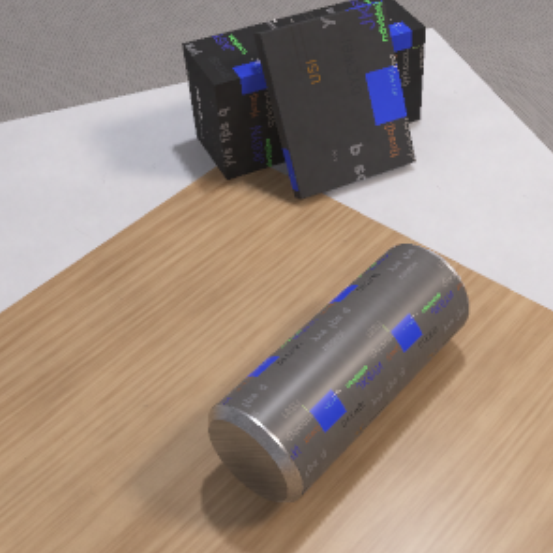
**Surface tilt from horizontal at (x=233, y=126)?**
~90°.

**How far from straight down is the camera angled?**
~46°.

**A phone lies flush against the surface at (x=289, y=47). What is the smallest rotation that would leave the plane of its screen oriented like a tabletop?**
~63°.

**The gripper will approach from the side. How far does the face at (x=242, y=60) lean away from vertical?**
~90°.

